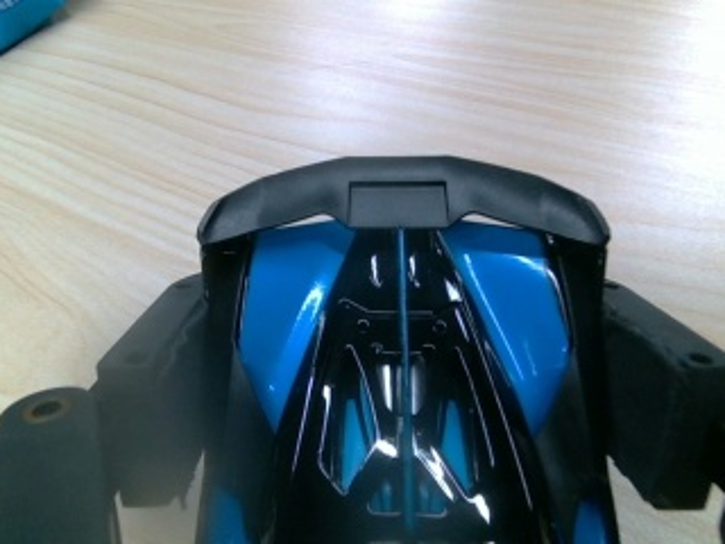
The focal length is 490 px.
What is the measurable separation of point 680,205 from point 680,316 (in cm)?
4.2

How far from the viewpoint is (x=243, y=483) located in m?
0.07

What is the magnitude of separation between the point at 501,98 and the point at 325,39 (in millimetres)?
93

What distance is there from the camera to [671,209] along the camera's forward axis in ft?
0.51

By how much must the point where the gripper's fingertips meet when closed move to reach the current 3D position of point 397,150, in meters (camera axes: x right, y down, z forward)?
(0.008, -0.051, 0.070)

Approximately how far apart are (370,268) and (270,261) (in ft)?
0.05

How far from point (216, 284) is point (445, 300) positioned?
0.04m

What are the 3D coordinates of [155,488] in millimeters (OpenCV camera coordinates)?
(-30, 31, 69)

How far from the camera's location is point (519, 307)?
73 millimetres

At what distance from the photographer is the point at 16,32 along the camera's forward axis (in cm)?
25.7

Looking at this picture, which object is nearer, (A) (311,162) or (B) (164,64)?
(A) (311,162)

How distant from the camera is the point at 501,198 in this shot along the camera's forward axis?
75 mm

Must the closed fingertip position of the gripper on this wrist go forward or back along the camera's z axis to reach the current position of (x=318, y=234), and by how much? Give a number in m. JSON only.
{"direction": "back", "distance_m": 0.036}

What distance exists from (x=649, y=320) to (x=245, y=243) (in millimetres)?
63

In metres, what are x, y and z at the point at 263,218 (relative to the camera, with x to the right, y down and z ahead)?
(-0.015, -0.008, 0.077)

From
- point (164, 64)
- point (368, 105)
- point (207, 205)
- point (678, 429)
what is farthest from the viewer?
point (164, 64)

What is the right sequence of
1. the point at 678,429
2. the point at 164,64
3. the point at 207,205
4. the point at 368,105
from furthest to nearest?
the point at 164,64 → the point at 368,105 → the point at 207,205 → the point at 678,429

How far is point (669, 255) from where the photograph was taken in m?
0.15

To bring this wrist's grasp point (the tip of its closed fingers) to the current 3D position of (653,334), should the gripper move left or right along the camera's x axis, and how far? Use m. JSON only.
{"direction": "right", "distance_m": 0.037}

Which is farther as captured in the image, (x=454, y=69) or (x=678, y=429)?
(x=454, y=69)

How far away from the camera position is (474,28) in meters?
0.23

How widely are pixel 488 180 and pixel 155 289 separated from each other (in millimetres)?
116

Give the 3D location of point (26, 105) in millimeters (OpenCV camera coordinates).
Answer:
(-158, -78, 224)

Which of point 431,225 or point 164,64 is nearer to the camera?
point 431,225

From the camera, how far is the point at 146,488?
6.8 cm

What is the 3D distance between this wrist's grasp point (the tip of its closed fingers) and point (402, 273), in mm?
39

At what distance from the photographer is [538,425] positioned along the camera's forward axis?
0.07 metres
